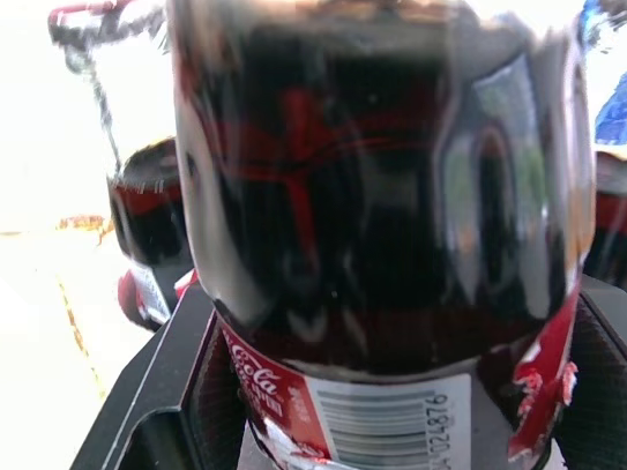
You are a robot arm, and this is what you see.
The camera's distance to the surface at (x=291, y=455) comes out to 63 millimeters.
As the crow flies, the surface at (x=234, y=316) to the surface at (x=207, y=388) is 12 millimeters.
Straight-line distance, the surface at (x=603, y=291) to the surface at (x=604, y=469): 25 millimeters.
The z-distance from the camera to the surface at (x=622, y=394) is 58 millimeters.
